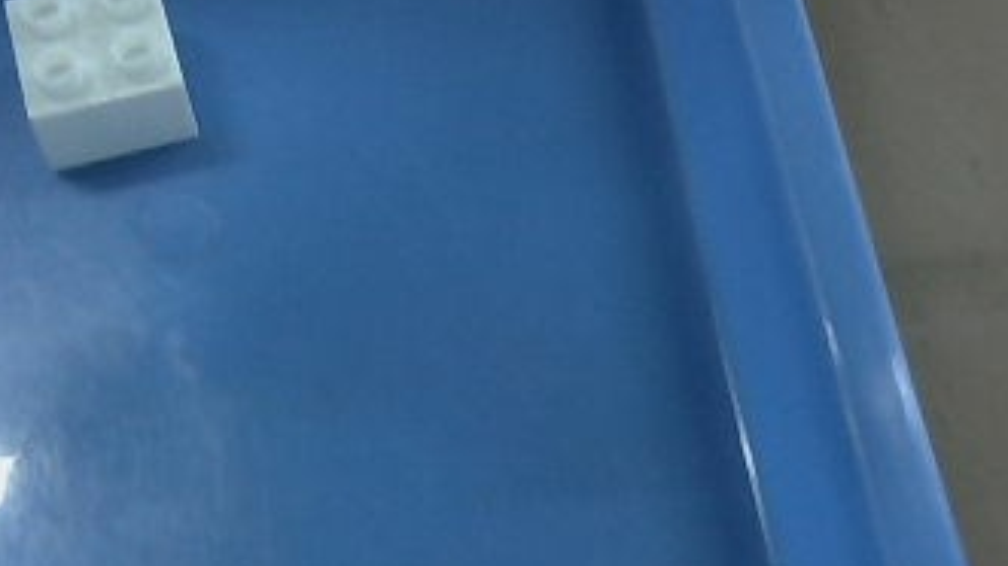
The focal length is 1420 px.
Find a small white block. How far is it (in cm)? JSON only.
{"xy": [102, 74], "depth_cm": 29.0}
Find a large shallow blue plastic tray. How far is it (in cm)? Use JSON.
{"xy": [479, 363], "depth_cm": 28.3}
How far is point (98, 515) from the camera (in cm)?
26.7
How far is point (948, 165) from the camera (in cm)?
30.9
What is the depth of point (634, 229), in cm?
29.8
